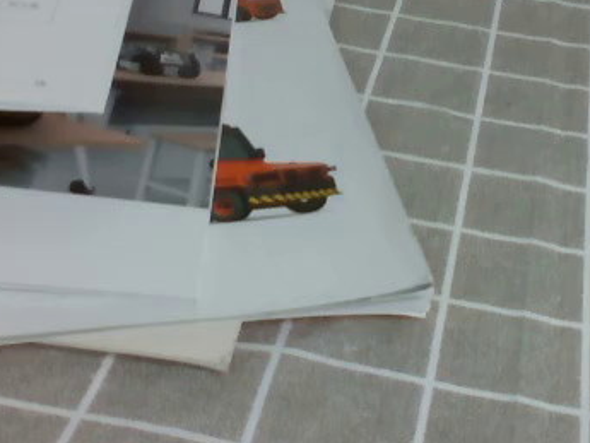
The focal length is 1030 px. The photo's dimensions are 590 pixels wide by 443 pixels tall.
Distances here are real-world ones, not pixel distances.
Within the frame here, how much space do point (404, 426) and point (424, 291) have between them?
5.2 cm

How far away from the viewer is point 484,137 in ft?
1.39

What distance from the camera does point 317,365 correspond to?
322 millimetres

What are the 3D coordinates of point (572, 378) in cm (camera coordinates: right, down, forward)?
(8.8, 5.0, 32.5)

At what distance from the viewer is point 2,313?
32.1 cm

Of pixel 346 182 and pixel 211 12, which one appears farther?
pixel 211 12

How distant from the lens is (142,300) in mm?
328

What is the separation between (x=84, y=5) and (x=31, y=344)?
0.420ft

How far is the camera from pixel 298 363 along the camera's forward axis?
12.68 inches

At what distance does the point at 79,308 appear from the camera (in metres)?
0.32

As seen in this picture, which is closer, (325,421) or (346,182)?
(325,421)

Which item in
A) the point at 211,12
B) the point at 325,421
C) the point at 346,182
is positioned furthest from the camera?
the point at 211,12

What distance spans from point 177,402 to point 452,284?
4.15 inches

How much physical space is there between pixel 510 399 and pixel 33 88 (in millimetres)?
180

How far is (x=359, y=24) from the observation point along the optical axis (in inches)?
19.23

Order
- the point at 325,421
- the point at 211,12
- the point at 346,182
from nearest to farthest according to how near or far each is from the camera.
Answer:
the point at 325,421, the point at 346,182, the point at 211,12

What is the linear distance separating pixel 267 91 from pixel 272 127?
25mm

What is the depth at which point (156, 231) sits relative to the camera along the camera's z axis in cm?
35.0

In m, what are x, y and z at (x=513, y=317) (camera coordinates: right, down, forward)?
(0.074, 0.032, 0.344)

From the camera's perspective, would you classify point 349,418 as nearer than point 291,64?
Yes

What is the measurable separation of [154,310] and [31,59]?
0.10 meters

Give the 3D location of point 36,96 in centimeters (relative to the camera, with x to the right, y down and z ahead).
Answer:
(-8.1, -3.9, 33.7)

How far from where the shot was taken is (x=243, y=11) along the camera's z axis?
1.556 feet
